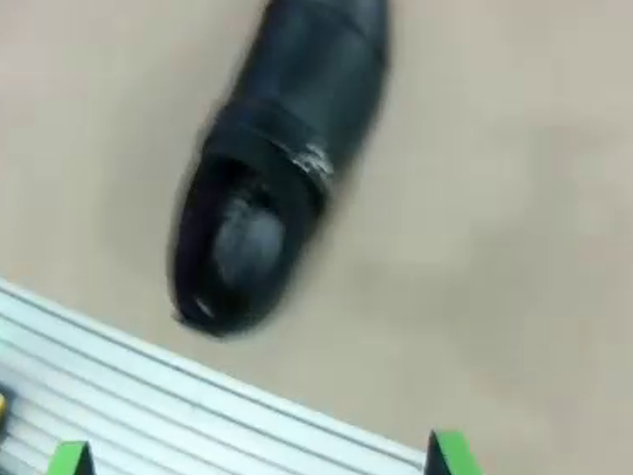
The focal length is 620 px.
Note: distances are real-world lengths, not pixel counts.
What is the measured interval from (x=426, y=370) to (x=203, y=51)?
10.61 inches

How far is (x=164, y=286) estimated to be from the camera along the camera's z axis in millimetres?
446

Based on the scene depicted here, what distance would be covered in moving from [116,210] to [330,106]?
0.624 feet

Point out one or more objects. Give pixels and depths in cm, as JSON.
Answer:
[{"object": "shoe", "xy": [278, 135], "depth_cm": 32.8}]

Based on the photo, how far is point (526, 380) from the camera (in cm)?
41.0

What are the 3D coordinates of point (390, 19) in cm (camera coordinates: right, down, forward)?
(5.0, -14.2, 38.8)

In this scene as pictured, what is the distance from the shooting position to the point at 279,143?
12.89 inches

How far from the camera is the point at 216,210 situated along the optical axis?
0.34 metres

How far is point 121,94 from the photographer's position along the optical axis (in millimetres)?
428

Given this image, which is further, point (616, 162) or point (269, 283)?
point (616, 162)

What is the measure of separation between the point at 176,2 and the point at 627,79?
31.2 cm

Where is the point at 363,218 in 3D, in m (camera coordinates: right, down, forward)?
(0.031, -0.013, 0.413)

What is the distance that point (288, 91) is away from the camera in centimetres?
33.7

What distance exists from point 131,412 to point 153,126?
34.1cm

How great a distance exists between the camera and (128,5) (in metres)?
0.42

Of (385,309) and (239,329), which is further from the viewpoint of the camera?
(385,309)

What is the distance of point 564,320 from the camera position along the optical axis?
399 millimetres

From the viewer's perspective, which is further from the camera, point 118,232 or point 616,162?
point 118,232
